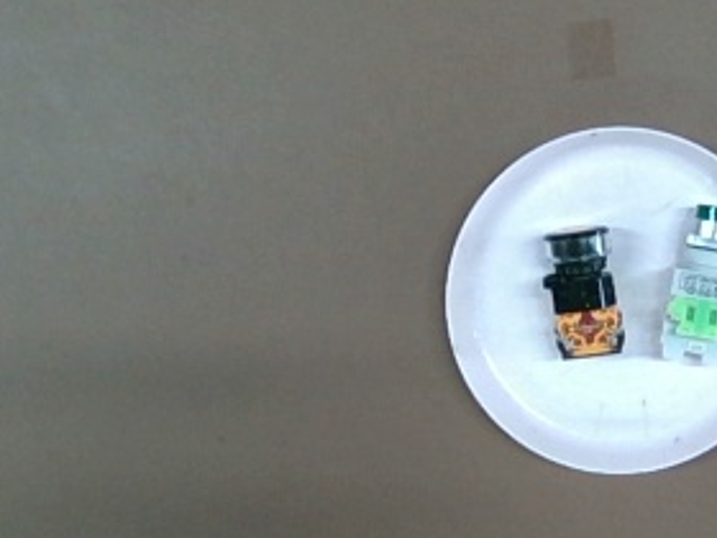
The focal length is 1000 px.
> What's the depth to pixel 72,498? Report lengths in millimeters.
Maybe 609 mm.
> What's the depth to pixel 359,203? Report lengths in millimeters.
Maybe 558 mm.
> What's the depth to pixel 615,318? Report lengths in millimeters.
Maybe 505 mm.
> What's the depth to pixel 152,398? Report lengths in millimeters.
Maybe 593 mm.
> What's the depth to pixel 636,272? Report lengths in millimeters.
Maybe 523 mm.
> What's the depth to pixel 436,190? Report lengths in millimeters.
Maybe 547 mm.
